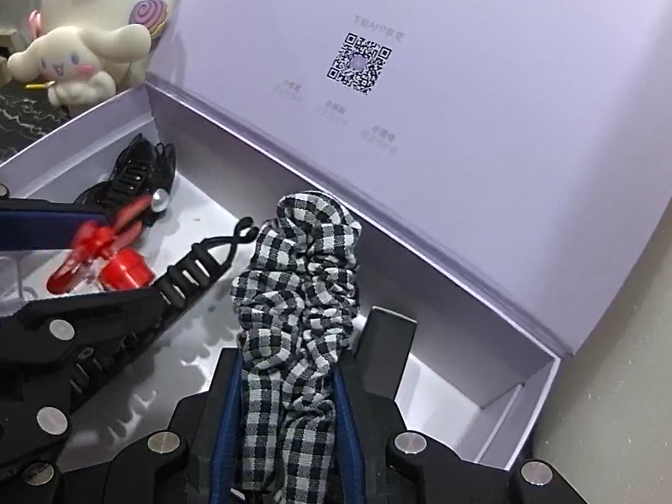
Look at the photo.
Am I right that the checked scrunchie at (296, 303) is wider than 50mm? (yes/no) no
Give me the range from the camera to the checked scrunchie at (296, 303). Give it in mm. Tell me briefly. Approximately 117mm.
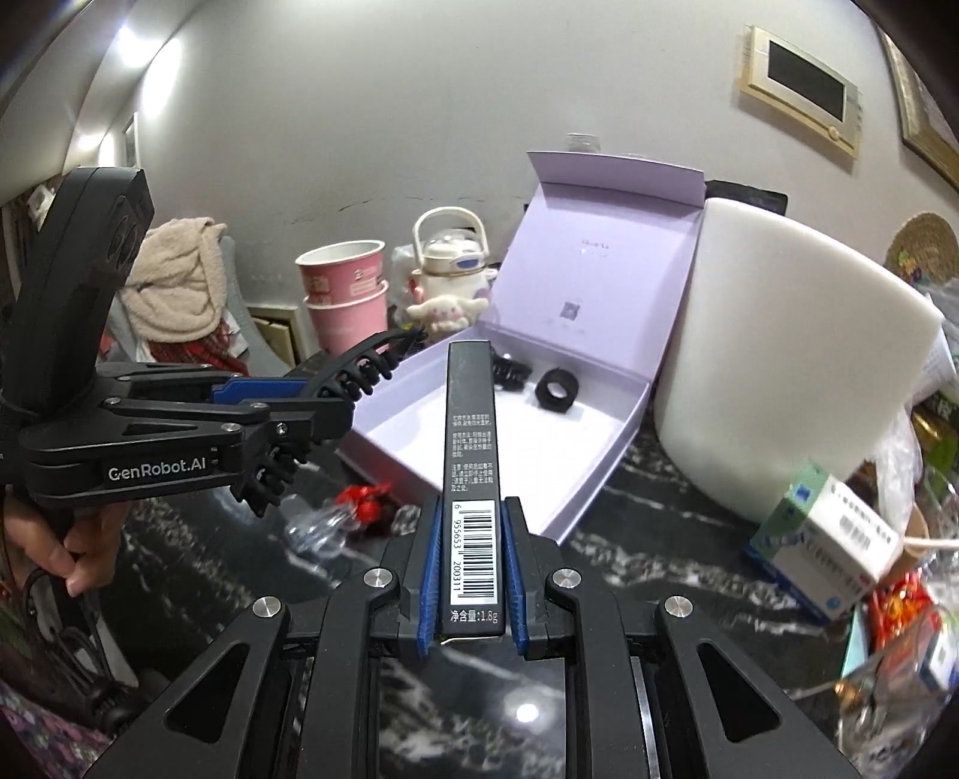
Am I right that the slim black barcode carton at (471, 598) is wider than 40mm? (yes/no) no
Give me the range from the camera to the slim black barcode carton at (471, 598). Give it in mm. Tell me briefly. Approximately 91mm.
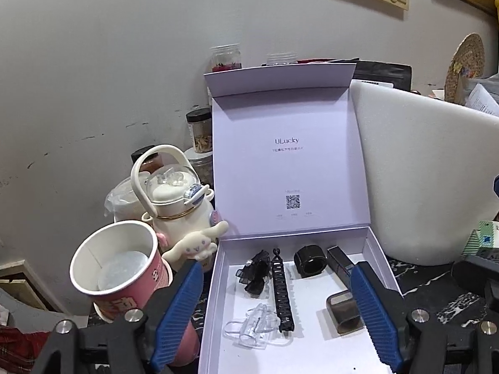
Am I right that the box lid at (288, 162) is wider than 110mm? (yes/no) yes
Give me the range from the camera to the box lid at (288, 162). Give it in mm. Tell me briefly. Approximately 370mm.
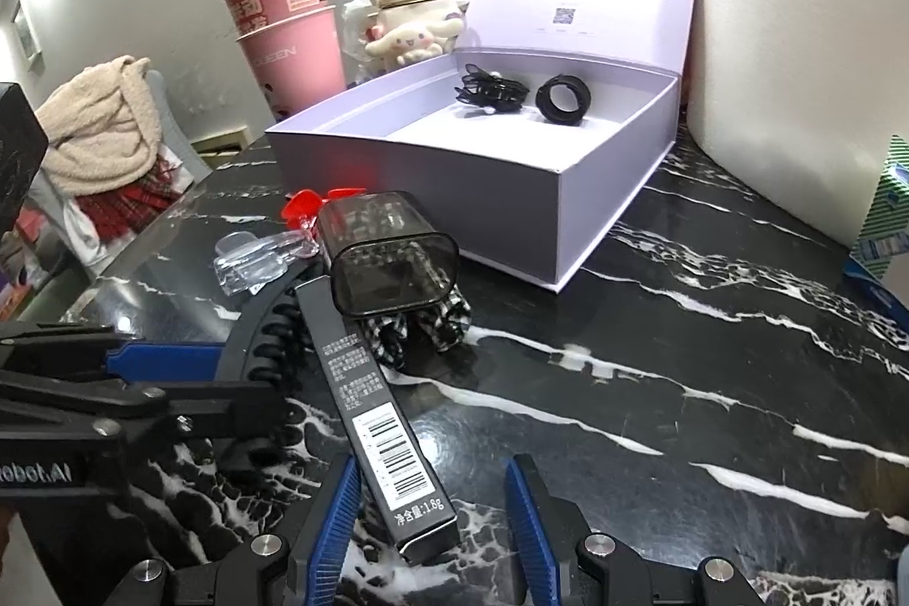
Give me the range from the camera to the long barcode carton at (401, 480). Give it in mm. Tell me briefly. Approximately 107mm.
